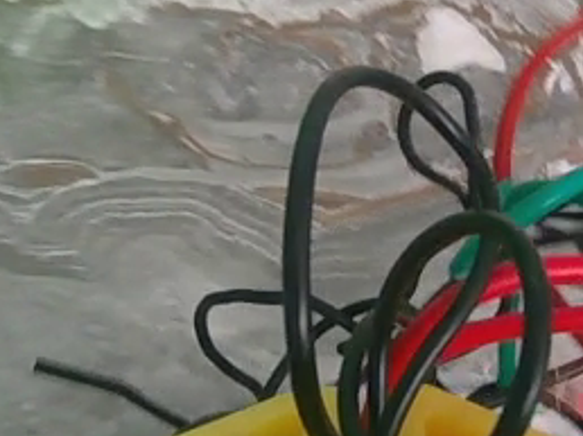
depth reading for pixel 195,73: 177 millimeters.
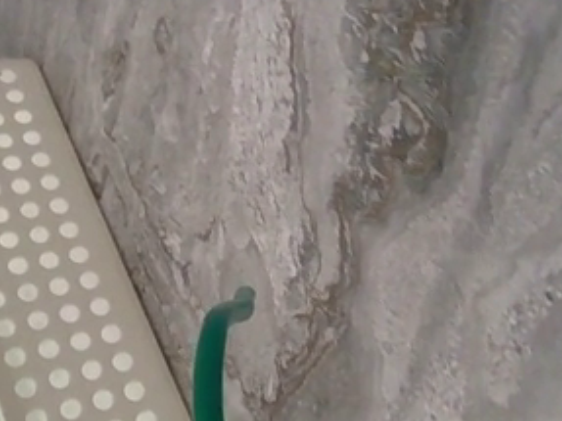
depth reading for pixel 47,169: 384 millimeters.
